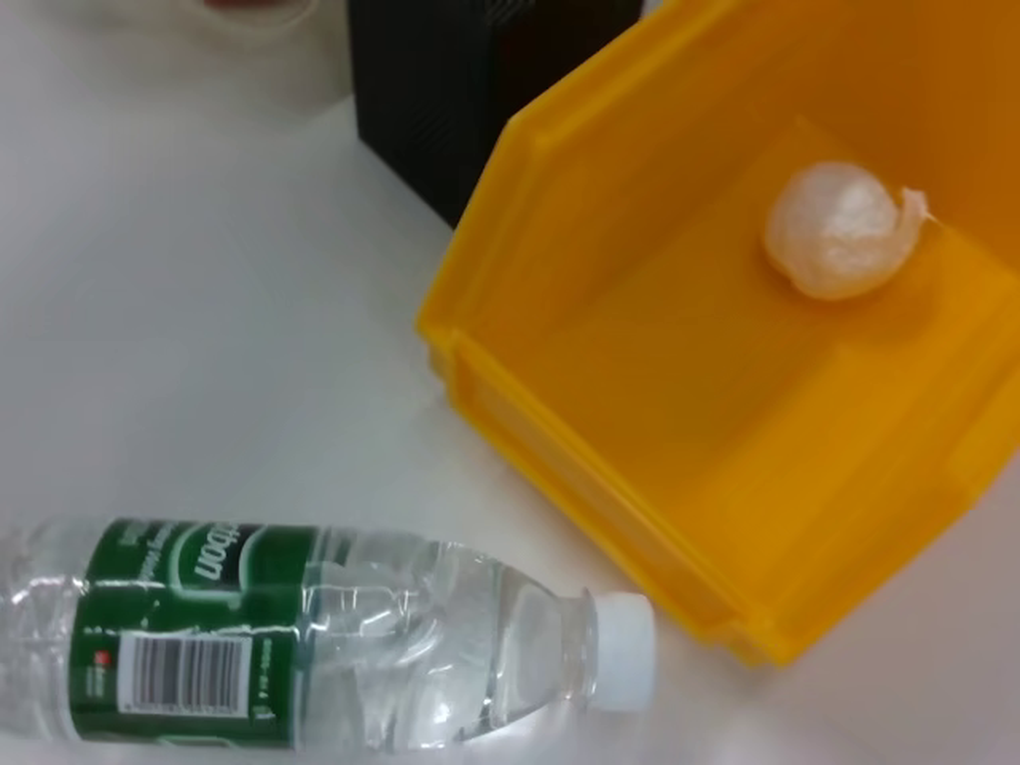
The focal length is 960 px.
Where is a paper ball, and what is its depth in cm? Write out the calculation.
Location: (837, 231)
Edges: (781, 191), (901, 267)
Size in pixels = sqrt((901 - 781)^2 + (267 - 191)^2) = 142 px
Real size ≈ 5.0 cm
Distance from the camera = focal length * real size / size in pixels = 960 * 5.0 / 142 = 33.8 cm
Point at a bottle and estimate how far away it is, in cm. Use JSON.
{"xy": [321, 644], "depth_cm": 25.3}
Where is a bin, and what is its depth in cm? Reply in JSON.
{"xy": [636, 367], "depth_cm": 35.0}
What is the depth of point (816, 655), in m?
0.31
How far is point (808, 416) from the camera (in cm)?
34.9
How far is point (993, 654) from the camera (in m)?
0.32
